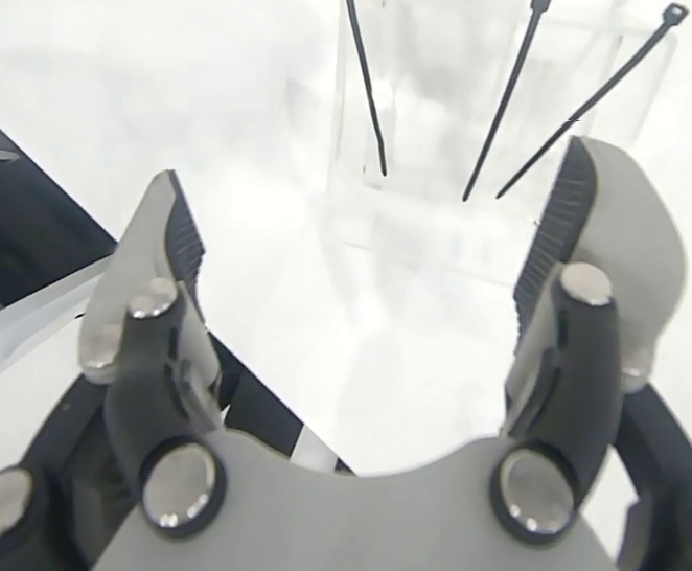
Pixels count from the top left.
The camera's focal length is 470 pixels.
The spot at (668, 245) has a depth from the camera of 8.4 cm.
In terms of distance to the camera, between the spot at (446, 333) and the spot at (321, 398) the larger belongs to the spot at (321, 398).
Seen from the camera, the spot at (407, 255) lies further off than the spot at (578, 267) by about 14.1 cm.
The camera's distance to the spot at (462, 129) comes out to 17.6 cm.
In this image, the depth of the spot at (446, 386) is roughly 26.7 cm.
